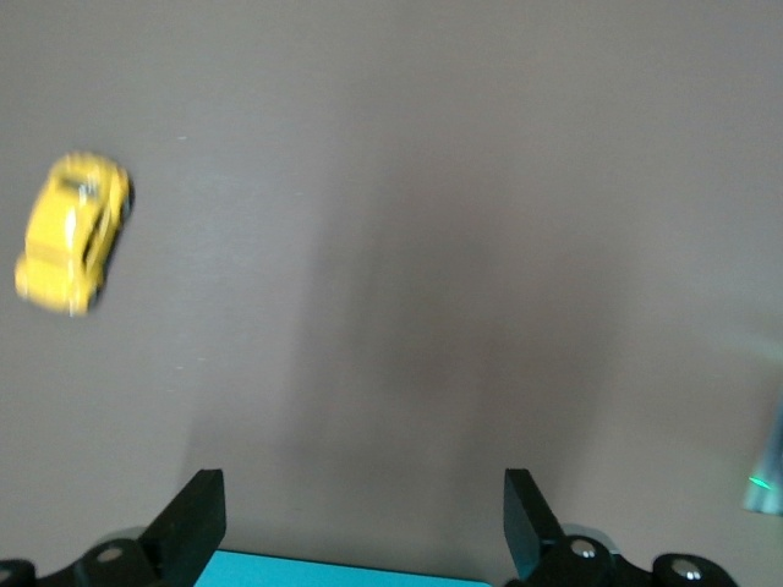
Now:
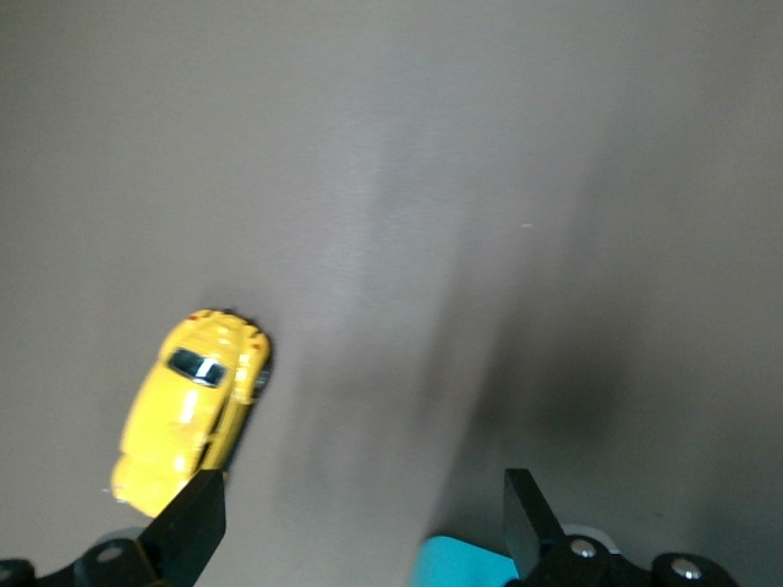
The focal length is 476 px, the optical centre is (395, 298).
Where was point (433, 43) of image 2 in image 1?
[132, 254]
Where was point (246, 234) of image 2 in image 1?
[11, 378]
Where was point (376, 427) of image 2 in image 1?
[120, 488]
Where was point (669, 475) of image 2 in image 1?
[301, 488]
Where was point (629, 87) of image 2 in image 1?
[255, 278]
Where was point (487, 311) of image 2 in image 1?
[184, 411]
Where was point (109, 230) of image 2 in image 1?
out of view
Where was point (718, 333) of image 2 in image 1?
[318, 409]
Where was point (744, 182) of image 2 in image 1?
[323, 328]
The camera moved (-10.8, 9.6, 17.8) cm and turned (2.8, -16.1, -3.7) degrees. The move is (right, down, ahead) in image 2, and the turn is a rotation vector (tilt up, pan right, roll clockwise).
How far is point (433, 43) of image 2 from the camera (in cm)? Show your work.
Same point in image 1: (132, 254)
Lens distortion: small
With the camera's turn undone = (132, 254) rotated by (-2.8, 16.1, 3.7) degrees = (289, 270)
Parallax in y = 270 − 43 = 227 px
Pixels from centre = 270 − 298 = -28 px
Depth = (focal length × move down − pixels from centre × move ahead) / parallax = (476 × 9.6 − (-28) × 17.8) / 227 = (4569.6 − (-498.4)) / 227 = 5068 / 227 = 22.3 cm
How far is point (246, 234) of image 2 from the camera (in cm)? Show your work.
Same point in image 1: (11, 378)
Lens distortion: small
With the camera's turn undone = (11, 378) rotated by (-2.8, 16.1, 3.7) degrees = (189, 370)
Parallax in y = 370 − 234 = 136 px
Pixels from centre = 370 − 298 = 72 px
Depth = (focal length × move down − pixels from centre × move ahead) / parallax = (476 × 9.6 − 72 × 17.8) / 136 = (4569.6 − 1281.6) / 136 = 3288 / 136 = 24.2 cm
